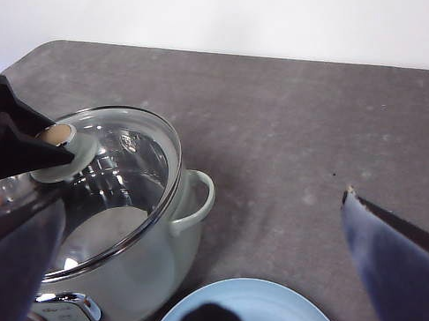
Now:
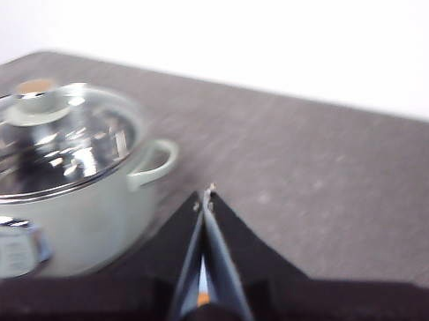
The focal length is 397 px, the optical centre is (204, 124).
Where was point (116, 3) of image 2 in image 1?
out of view
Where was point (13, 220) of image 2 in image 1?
[64, 294]
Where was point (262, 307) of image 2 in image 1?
on the gripper
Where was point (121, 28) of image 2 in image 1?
[126, 7]
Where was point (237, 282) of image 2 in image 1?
on the gripper
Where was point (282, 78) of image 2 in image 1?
[309, 42]
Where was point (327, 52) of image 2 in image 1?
[359, 10]
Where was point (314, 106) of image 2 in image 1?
[348, 71]
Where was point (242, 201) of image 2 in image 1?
[287, 204]
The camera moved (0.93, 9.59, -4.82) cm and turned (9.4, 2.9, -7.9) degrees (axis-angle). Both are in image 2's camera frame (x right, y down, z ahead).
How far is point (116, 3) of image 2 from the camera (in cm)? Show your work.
In image 1: out of view, so can't triangulate
Estimated depth ≈ 95.0 cm
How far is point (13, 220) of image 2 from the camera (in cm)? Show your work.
In image 1: (64, 294)
Lens distortion: small
With the camera's turn undone = (64, 294) rotated by (-9.4, -2.9, 7.9) degrees = (-2, 357)
Parallax in y = 357 - 220 = 137 px
Pixels from centre = 357 - 124 = 233 px
Depth = (focal length × move down - pixels from centre × move ahead) / parallax = (397 × 9.59 - 233 × (-4.82)) / 137 = (3807.23 - (-1123.06)) / 137 = 4930.29 / 137 = 36.0 cm
